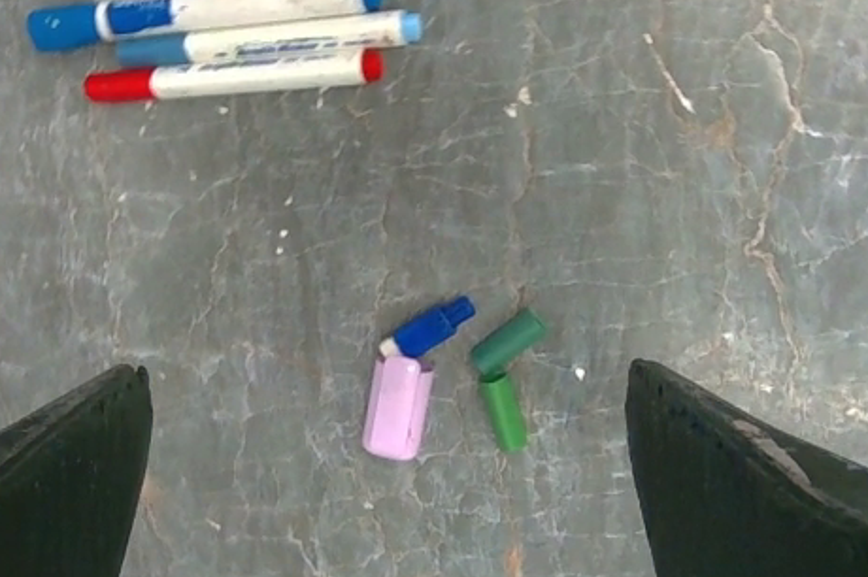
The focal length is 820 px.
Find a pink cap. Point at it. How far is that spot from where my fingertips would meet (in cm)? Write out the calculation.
Where the fingertips would meet: at (385, 381), depth ≈ 14.9 cm
Pink cap: at (402, 381), depth ≈ 32.0 cm
Forward = object depth - fingertip depth = 32.0 - 14.9 = 17.1 cm
Right of the fingertips ≈ 0.5 cm
Down from the fingertips ≈ 2.1 cm
Straight-line distance = √(forward² + right² + down²) = √(17.1² + 0.5² + 2.1²) = 17.2 cm
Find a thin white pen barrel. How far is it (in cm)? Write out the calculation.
Location: (331, 70)
Edge pixels: (149, 83), (360, 68)
Size in pixels = √((360 - 149)² + (83 - 68)²) = 212 px
Physical size ≈ 8.5 cm
Depth = focal length · physical size / size in pixels = 820 · 8.5 / 212 = 32.9 cm
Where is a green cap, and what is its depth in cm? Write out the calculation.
Location: (497, 385)
Edge pixels: (492, 375), (516, 448)
Size in pixels = √((516 - 492)² + (448 - 375)²) = 77 px
Physical size ≈ 3.2 cm
Depth = focal length · physical size / size in pixels = 820 · 3.2 / 77 = 34.1 cm
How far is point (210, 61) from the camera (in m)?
0.322
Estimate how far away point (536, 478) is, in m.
0.335
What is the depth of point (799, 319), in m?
0.308
